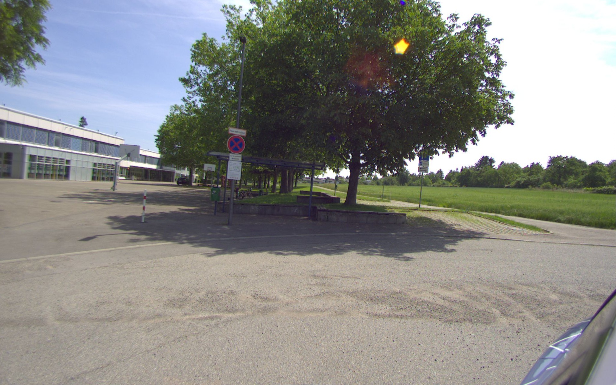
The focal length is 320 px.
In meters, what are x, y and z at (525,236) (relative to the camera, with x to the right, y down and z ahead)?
(7.52, 1.57, 10.83)

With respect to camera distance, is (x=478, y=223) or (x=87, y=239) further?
(x=478, y=223)

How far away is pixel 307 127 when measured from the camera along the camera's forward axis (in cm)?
1112

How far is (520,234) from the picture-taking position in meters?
11.5

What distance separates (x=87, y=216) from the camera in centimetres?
1072

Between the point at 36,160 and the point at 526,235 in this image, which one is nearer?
the point at 526,235

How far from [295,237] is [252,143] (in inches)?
202

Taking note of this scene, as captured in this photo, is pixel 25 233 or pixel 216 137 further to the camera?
pixel 216 137

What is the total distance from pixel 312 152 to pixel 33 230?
14.1 metres

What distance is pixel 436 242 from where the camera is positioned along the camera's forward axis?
919cm

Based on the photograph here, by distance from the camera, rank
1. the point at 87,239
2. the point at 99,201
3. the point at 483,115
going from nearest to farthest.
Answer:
the point at 87,239 → the point at 483,115 → the point at 99,201

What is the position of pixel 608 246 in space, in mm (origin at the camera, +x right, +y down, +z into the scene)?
(8717, 1604, 9126)

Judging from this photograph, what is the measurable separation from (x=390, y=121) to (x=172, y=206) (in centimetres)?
1152

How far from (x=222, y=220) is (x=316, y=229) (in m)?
3.45

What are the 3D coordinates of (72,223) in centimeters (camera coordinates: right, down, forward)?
(-662, 95, 909)

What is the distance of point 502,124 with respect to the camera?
1375 centimetres

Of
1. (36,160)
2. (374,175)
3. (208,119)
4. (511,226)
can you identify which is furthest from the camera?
(36,160)

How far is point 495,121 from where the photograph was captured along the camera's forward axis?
535 inches

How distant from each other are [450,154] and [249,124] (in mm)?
9606

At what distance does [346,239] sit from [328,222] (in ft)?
10.6

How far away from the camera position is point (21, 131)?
132ft

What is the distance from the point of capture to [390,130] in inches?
429

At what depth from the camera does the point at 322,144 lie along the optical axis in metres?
10.8
